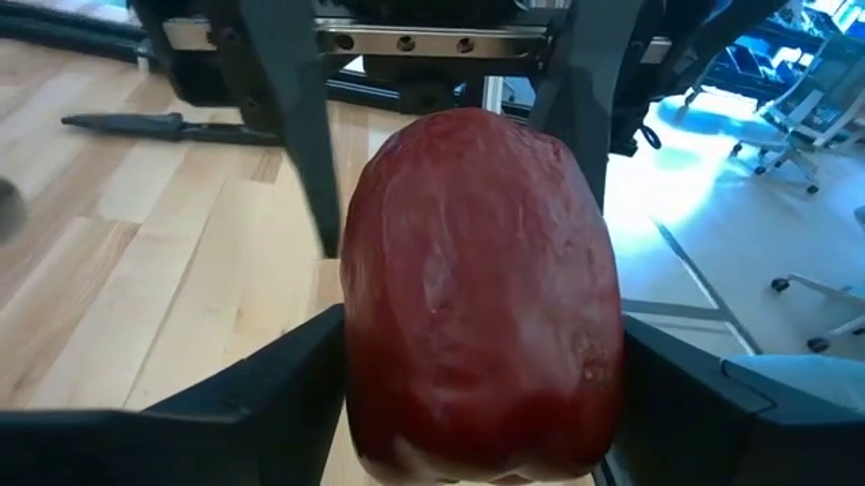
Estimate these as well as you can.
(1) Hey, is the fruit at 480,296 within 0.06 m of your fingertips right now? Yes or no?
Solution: Yes
